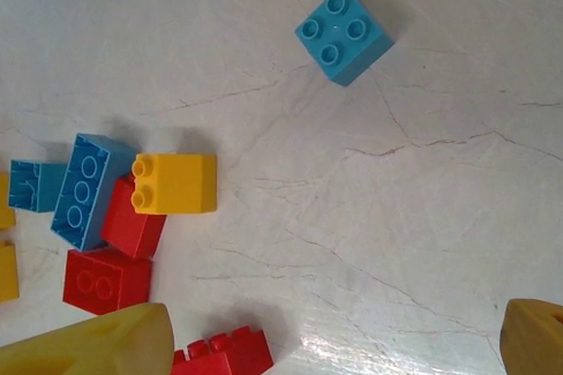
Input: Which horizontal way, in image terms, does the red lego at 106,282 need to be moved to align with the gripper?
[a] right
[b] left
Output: a
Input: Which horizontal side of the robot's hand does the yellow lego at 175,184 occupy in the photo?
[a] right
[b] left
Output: b
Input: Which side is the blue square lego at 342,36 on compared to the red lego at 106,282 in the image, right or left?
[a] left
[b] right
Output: b
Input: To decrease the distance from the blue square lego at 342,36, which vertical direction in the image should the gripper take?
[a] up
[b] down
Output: a
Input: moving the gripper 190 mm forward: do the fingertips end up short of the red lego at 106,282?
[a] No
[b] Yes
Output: a
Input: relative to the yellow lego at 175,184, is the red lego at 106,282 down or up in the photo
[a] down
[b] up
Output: a
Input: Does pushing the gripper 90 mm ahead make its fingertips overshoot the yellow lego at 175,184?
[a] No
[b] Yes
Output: a
